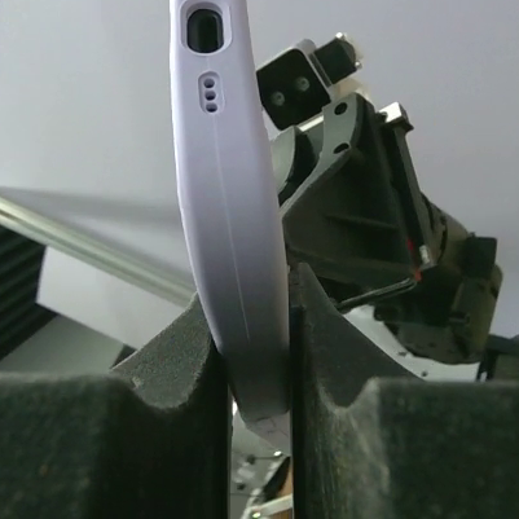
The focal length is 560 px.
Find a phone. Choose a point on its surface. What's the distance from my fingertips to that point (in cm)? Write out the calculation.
Where the fingertips would meet: pixel (261, 275), depth ~ 15.0 cm
Phone: pixel (221, 140), depth ~ 8.1 cm
Ahead = object depth - fingertip depth = 8.1 - 15.0 = -6.9 cm
Right of the fingertips ~ -0.5 cm
Down from the fingertips ~ -2.6 cm
Straight-line distance = sqrt(ahead**2 + right**2 + down**2) = sqrt((-6.9)**2 + (-0.5)**2 + (-2.6)**2) = 7.4 cm
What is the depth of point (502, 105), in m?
0.684
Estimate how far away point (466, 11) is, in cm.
65.7
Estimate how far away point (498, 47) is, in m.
0.660
